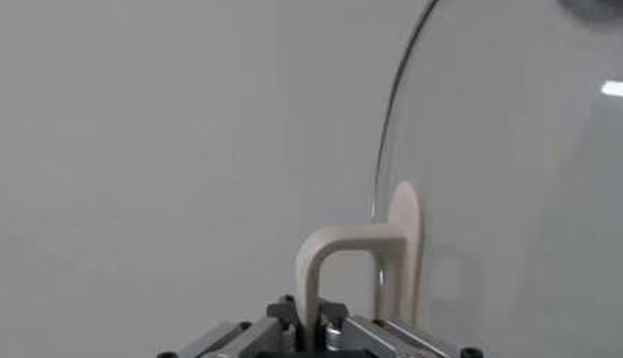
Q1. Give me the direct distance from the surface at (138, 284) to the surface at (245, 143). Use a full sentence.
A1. The real-world distance between the surface at (138, 284) and the surface at (245, 143) is approximately 11.4 inches.

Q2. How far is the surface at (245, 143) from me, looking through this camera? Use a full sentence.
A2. Measured from the camera, the surface at (245, 143) is 24.5 inches away.

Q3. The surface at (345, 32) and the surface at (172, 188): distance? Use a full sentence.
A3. The distance of the surface at (345, 32) from the surface at (172, 188) is about 12.5 inches.

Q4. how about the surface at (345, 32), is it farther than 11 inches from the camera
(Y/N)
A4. Y

